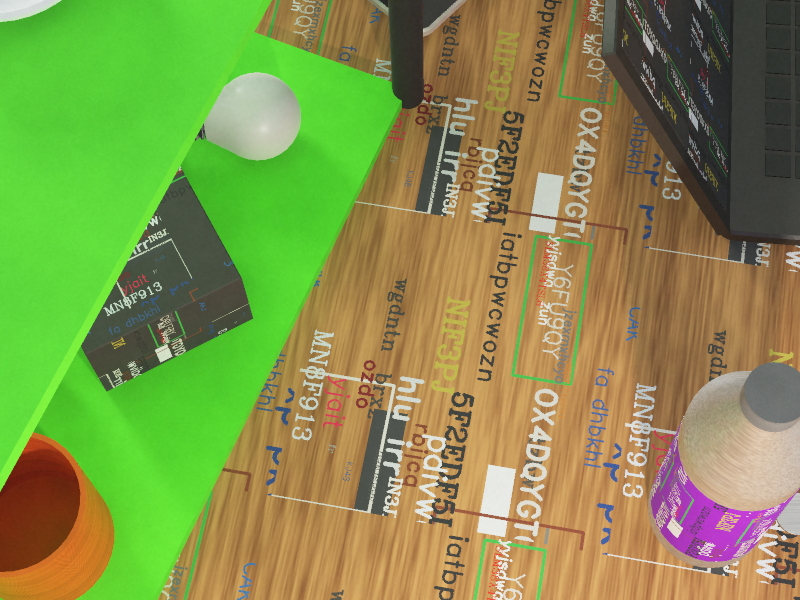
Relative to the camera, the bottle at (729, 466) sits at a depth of 739mm.
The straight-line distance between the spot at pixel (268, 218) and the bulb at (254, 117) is 67mm.
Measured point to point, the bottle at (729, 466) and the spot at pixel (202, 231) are 335mm apart.
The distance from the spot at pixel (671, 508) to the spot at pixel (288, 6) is 436mm.
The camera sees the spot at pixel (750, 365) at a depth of 924mm.
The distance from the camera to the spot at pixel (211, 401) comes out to 912mm.
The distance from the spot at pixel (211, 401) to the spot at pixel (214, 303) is 64mm.
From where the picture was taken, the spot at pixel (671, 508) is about 826mm away.
